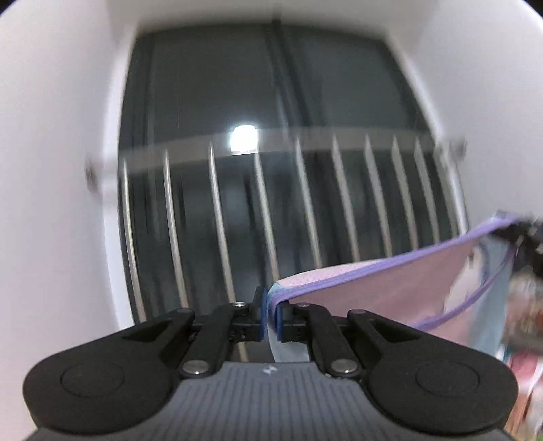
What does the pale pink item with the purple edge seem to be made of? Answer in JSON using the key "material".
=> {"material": "fabric"}
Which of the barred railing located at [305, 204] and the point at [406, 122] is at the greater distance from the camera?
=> the point at [406, 122]
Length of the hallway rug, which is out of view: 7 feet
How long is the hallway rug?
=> 7 feet
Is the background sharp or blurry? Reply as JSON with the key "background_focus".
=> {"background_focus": "blurry"}
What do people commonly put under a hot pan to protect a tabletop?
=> A trivet
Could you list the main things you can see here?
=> Window, barred railing, draped cloth, black gripper, white walls
